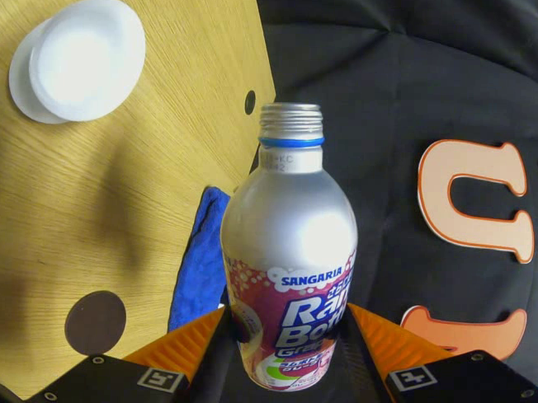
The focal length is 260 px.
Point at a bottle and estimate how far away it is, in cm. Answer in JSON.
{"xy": [287, 229], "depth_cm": 8.5}
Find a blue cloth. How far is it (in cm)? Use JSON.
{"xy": [203, 281], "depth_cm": 35.5}
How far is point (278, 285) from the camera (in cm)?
8.7
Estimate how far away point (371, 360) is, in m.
0.075
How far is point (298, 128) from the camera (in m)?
0.090
